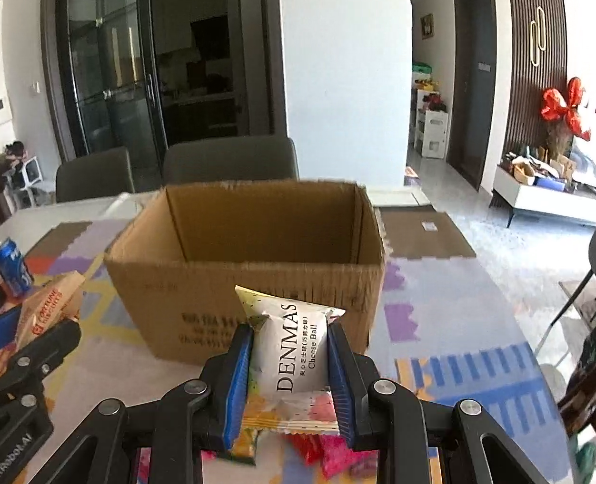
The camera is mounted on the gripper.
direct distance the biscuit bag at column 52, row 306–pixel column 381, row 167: 1469 millimeters
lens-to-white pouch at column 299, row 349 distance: 101 millimeters
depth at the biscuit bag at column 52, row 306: 110 millimeters
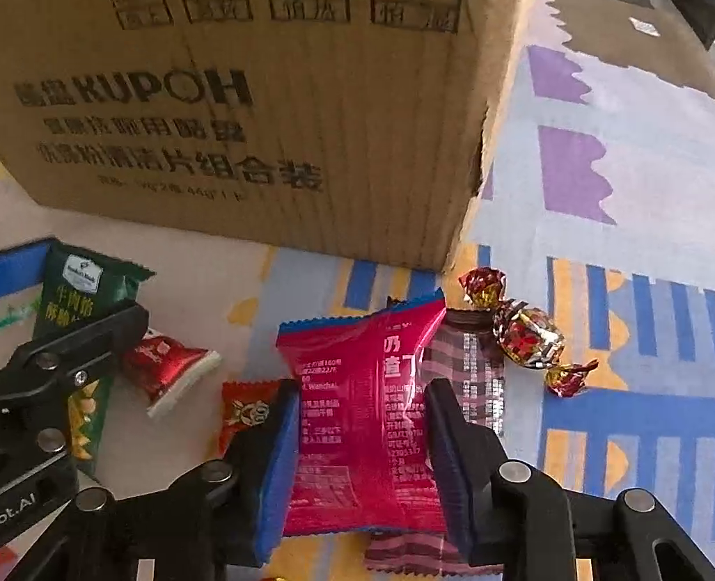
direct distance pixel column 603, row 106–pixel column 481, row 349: 184 millimeters
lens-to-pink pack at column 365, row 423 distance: 107 millimeters
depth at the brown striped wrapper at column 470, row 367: 143 millimeters
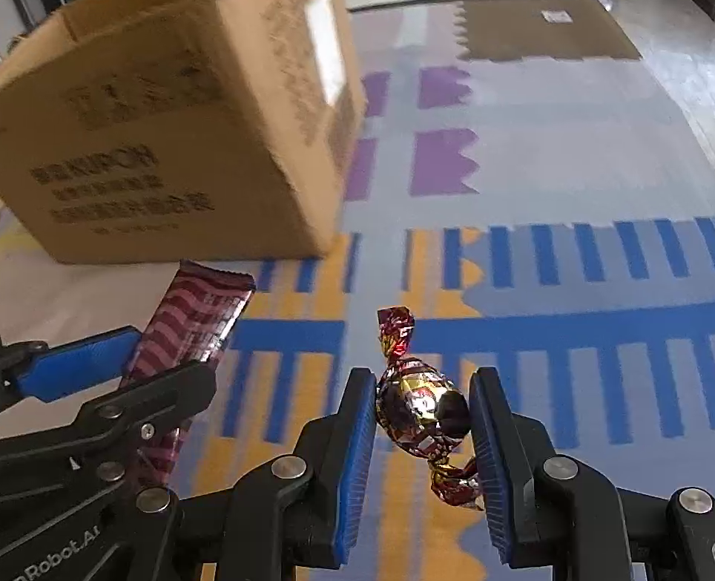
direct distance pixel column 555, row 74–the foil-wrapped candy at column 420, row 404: 301 millimeters
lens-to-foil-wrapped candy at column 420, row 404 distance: 110 millimeters
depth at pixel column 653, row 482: 138 millimeters
